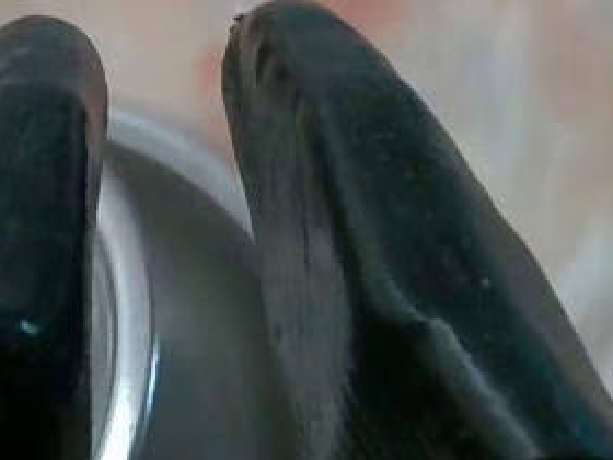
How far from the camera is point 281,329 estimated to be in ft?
0.264

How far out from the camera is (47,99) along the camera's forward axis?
0.073 meters

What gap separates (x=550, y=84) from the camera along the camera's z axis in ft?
0.781

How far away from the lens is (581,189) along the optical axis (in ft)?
0.691

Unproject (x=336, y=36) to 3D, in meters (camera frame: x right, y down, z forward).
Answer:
(0.003, -0.019, 0.086)

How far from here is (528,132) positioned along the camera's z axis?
226 millimetres

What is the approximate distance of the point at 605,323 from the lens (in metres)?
0.184

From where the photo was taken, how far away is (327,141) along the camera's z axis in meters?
0.070

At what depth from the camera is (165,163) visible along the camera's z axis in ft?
0.585

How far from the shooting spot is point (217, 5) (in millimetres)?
281
